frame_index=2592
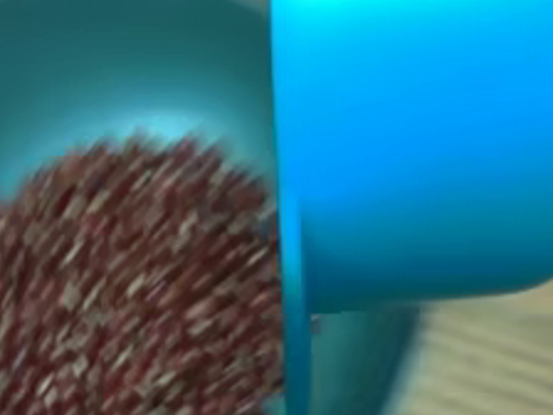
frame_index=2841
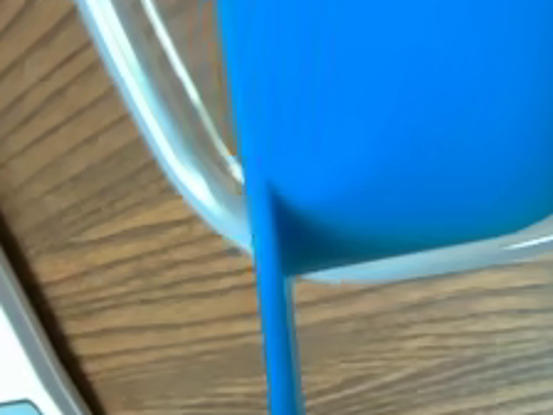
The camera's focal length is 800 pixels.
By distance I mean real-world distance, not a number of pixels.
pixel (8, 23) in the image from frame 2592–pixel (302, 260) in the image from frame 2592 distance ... 0.17 m.
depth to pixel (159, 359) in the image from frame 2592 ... 0.25 m.
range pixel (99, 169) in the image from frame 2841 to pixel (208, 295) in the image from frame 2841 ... 0.06 m.
